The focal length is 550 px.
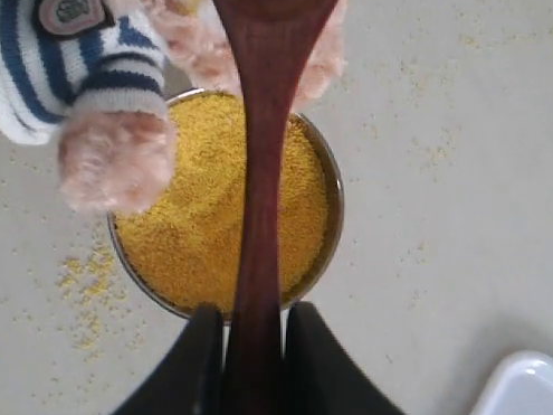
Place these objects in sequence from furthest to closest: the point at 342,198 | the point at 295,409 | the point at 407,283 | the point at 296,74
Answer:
the point at 407,283 → the point at 342,198 → the point at 296,74 → the point at 295,409

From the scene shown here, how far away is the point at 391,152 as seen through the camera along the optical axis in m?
0.406

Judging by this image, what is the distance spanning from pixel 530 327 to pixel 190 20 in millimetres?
328

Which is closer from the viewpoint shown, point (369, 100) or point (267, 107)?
point (267, 107)

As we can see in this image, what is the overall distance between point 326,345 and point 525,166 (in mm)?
373

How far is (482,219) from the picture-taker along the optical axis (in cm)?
41.3

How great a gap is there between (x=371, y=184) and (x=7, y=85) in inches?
10.04

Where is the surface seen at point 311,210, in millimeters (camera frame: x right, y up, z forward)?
(22, -2, 346)

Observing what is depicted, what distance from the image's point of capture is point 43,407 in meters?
0.358

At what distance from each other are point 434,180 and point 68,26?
27.9 cm

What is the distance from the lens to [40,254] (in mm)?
364

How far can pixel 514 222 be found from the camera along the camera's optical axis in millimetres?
417

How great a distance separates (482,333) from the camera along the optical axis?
1.331 ft

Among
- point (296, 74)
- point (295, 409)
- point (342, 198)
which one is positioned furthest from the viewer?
point (342, 198)

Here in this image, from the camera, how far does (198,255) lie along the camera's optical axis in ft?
1.096

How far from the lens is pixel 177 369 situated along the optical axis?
8.7 centimetres

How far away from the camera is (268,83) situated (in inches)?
4.49

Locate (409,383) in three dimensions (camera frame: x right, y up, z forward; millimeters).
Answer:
(93, -123, 395)

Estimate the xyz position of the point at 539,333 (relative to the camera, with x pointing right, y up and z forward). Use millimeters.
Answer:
(190, -91, 412)

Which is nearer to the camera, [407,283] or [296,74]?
[296,74]

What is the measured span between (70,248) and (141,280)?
3.09 inches

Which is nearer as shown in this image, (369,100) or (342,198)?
(342,198)

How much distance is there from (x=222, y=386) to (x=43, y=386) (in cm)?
30.7
